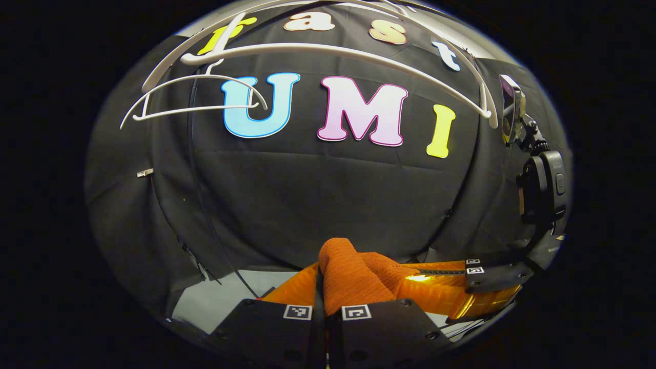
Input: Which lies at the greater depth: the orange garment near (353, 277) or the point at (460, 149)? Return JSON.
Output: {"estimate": "point at (460, 149)"}
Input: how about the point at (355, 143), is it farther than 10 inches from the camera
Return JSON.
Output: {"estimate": true}
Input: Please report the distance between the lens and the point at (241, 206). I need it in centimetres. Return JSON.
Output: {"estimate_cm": 65.9}
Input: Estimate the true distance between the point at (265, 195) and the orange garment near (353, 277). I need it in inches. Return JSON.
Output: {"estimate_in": 24.0}
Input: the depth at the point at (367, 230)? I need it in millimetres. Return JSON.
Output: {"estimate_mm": 749}
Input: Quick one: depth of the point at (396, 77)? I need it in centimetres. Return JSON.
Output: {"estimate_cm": 46.1}
